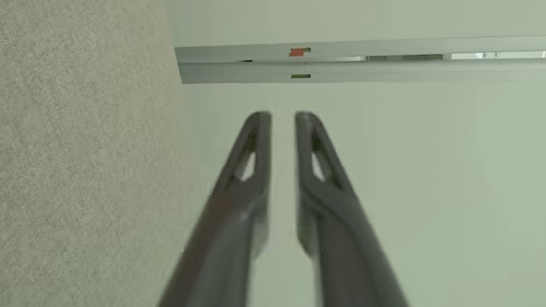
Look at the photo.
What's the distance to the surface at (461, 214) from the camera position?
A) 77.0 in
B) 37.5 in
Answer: B
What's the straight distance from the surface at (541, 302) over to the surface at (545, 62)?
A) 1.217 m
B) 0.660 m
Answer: B
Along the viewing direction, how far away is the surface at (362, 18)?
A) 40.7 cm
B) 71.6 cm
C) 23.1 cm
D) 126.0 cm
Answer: B
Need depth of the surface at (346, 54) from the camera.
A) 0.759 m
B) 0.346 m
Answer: A
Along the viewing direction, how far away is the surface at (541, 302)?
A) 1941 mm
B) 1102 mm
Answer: B
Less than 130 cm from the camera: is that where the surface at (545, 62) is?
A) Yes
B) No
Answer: A
